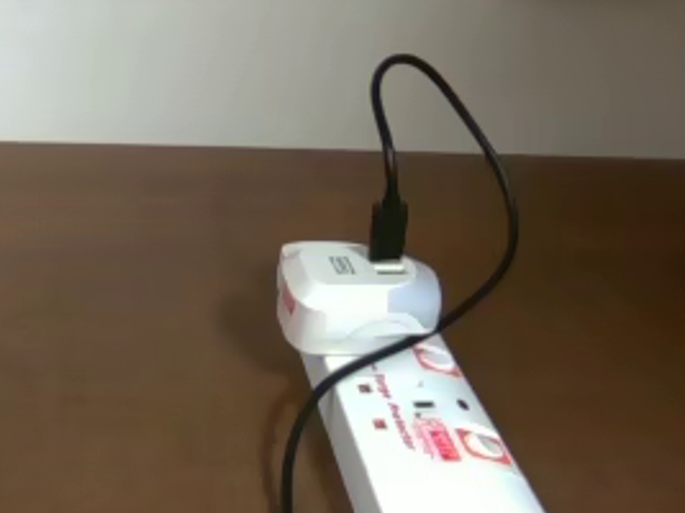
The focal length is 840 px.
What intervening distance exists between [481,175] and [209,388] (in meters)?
0.330

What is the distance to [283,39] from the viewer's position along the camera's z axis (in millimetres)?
592

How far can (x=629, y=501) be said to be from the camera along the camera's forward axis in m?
0.372

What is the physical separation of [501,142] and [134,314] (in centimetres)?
36.9

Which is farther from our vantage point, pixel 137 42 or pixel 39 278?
pixel 137 42

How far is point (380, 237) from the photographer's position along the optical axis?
0.381 metres

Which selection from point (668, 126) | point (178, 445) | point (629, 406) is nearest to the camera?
point (178, 445)

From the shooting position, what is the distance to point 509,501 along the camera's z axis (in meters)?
0.321

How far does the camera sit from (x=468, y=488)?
0.321 metres

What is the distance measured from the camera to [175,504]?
0.317 metres

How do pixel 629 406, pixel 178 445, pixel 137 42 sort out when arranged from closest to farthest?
pixel 178 445 < pixel 629 406 < pixel 137 42

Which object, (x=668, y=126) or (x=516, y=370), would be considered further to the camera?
(x=668, y=126)

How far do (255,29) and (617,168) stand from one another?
0.309 meters

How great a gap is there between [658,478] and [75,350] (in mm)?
263

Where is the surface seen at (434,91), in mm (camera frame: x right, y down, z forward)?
(65, -124, 646)

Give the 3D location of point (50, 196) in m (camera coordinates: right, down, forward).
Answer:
(-0.187, -0.039, 0.512)

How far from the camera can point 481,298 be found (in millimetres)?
489

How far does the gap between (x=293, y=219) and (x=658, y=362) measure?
21.9 cm

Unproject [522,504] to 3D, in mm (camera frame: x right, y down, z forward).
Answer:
(63, 91, 324)

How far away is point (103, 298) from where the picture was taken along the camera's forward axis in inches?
16.78

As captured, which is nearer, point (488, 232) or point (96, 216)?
point (96, 216)

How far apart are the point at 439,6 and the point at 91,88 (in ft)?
0.835

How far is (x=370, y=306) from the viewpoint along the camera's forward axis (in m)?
0.370
